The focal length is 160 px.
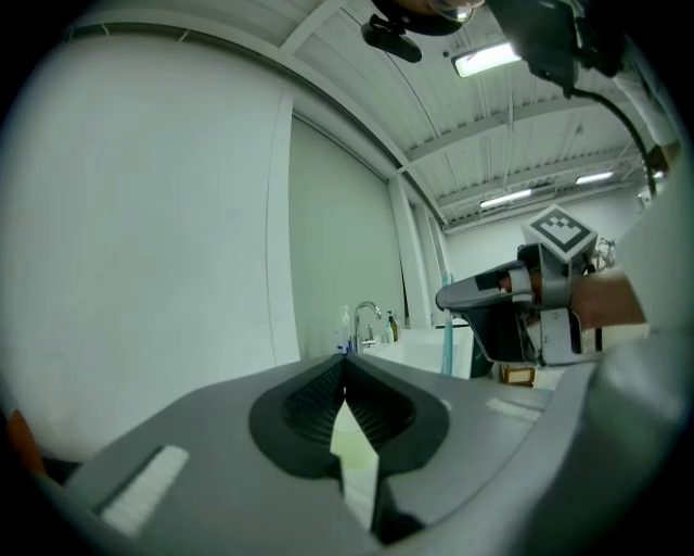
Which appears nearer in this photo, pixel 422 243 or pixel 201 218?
pixel 201 218

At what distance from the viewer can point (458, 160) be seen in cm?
207.5

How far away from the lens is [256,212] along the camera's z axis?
525mm

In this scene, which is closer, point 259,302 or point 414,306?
point 259,302

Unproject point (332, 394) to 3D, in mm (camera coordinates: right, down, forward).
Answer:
(-10, 74, 90)

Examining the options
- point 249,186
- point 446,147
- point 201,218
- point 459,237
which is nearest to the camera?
point 201,218

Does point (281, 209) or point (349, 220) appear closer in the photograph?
point (281, 209)

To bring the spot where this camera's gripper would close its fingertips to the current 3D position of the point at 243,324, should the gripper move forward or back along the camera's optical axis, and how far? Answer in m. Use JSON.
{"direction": "forward", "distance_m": 0.323}

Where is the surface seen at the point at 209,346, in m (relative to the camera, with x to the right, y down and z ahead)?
(-0.371, 0.188, 0.345)

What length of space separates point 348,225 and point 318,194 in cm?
33.3

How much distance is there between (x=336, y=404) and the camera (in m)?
0.095

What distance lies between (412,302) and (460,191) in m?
3.016

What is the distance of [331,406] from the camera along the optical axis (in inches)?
3.49

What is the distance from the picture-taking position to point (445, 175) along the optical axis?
2502mm

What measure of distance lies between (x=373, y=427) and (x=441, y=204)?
13.774 feet

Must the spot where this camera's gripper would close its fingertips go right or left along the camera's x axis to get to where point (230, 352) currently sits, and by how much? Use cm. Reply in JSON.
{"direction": "left", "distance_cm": 34.2}

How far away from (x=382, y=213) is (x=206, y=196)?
68.22 inches

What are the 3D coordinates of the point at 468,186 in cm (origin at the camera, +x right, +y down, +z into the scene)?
(265.9, -199.7, 282.8)

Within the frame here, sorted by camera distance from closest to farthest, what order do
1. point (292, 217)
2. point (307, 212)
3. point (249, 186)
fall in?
point (249, 186) → point (292, 217) → point (307, 212)

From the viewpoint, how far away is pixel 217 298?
0.390m

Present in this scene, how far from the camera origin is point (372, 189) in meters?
1.736

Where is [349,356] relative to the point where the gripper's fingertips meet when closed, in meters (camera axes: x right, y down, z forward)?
(-0.007, -0.002, -0.009)

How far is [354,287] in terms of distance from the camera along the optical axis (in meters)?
1.160

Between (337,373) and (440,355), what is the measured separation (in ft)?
2.841

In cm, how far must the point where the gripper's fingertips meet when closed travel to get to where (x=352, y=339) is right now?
64.0

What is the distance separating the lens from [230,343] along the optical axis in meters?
0.390

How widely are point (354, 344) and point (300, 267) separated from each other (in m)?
0.465
